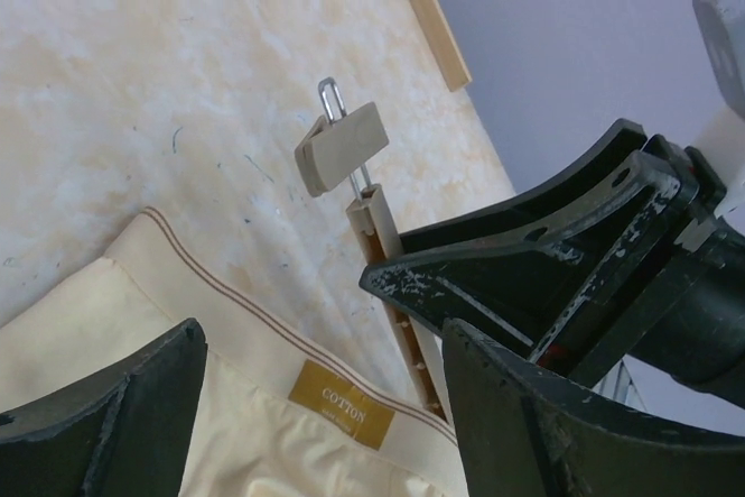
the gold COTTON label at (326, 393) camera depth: 25.2 cm
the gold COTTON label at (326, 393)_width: 2.2 cm
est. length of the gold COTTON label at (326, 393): 5.7 cm
